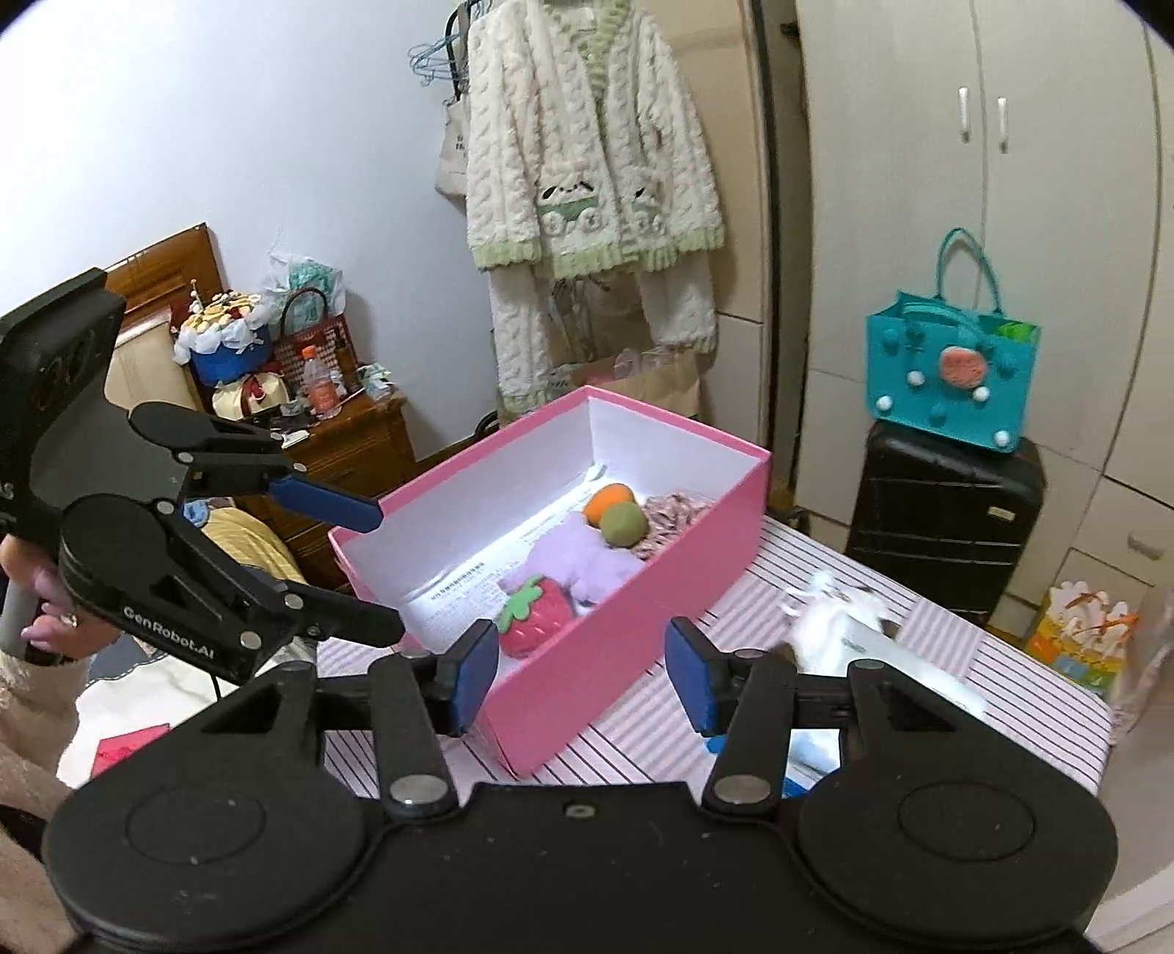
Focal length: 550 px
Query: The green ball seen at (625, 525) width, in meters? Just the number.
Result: 0.039
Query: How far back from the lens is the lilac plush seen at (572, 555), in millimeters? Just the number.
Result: 447
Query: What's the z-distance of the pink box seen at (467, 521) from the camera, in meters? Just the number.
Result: 0.487
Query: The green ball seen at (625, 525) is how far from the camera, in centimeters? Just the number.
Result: 46.2
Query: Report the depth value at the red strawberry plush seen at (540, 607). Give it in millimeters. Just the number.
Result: 403
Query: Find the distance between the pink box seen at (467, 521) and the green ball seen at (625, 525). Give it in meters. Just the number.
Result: 0.142
